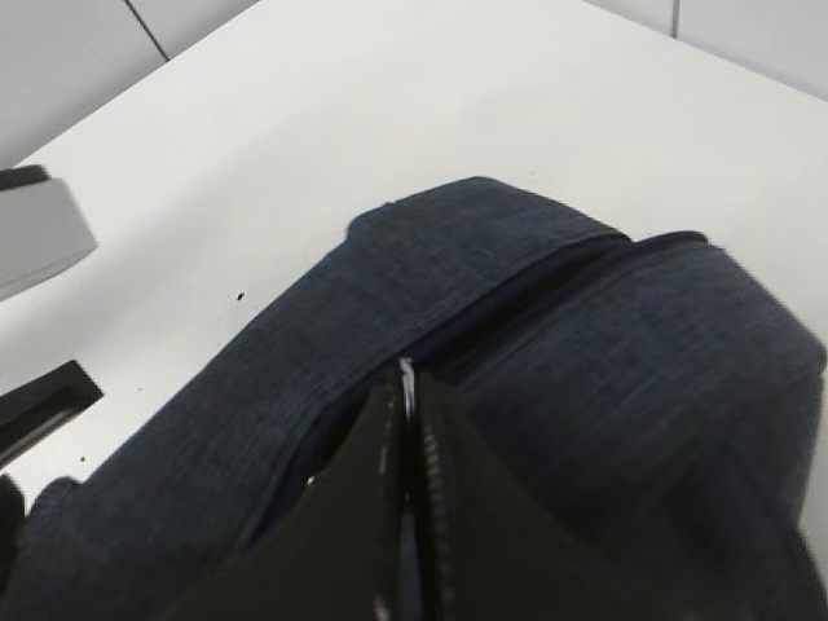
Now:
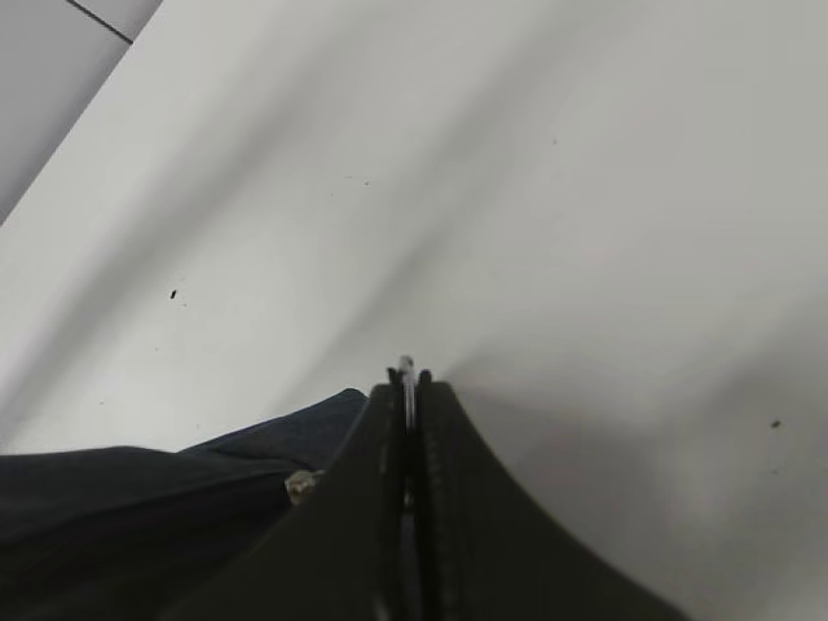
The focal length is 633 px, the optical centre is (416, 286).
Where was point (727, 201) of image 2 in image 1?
[784, 299]
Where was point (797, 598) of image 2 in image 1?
out of view
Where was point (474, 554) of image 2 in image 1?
on the gripper
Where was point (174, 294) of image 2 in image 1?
[241, 296]
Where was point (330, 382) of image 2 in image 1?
hidden
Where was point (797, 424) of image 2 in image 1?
out of view
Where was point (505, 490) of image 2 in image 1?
on the gripper
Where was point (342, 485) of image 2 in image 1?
on the gripper
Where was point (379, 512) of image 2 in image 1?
on the gripper
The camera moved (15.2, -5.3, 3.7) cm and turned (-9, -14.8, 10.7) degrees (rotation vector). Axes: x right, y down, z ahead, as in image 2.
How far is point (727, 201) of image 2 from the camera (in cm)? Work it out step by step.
Same point in image 1: (784, 299)
Lens distortion: small
Without the rotation = (784, 299) rotated by (9, 14.8, -10.7) degrees = (1043, 87)
Parallax in x = 1043 - 727 = 316 px
Pixels from centre = 1043 - 416 = 627 px
Depth = (focal length · move right - pixels from centre · move ahead) / parallax = (633 · 15.2 - 627 · 3.7) / 316 = (9621.6 - 2319.9) / 316 = 7301.7 / 316 = 23.1 cm
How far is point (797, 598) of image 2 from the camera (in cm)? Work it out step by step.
Same point in image 1: out of view, so can't triangulate
Depth ≈ 18.2 cm
